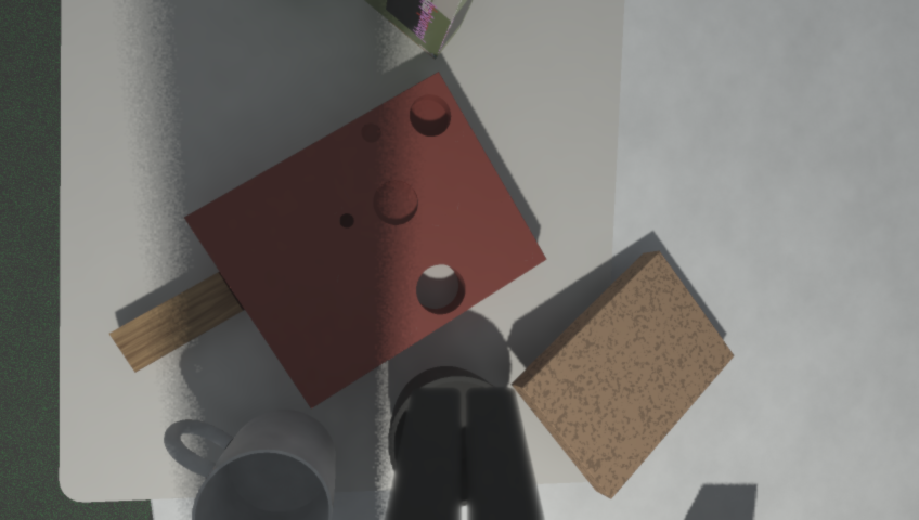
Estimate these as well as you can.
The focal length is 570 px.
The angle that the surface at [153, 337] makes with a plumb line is 90°.
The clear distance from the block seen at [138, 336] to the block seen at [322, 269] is 5 mm.
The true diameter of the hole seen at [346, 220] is 11 mm.
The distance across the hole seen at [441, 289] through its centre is 38 mm.
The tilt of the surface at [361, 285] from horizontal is 0°.
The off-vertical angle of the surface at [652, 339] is 78°.
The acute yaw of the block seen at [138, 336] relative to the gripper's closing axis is 29°.
